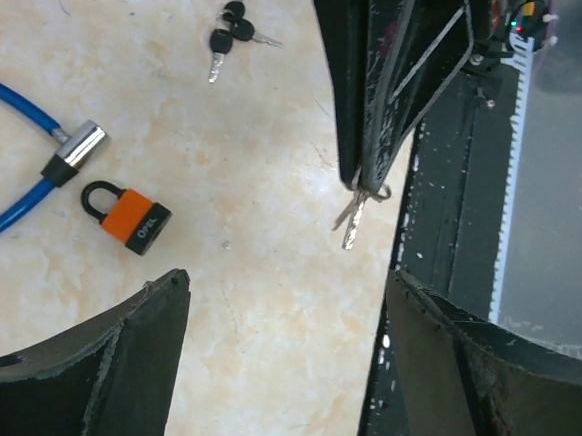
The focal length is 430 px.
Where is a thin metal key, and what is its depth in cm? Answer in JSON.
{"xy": [243, 30], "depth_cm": 42.2}
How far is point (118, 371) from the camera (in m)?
0.088
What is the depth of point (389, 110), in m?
0.165
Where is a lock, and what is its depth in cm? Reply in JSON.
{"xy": [134, 221], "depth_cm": 36.0}
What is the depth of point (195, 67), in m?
0.411
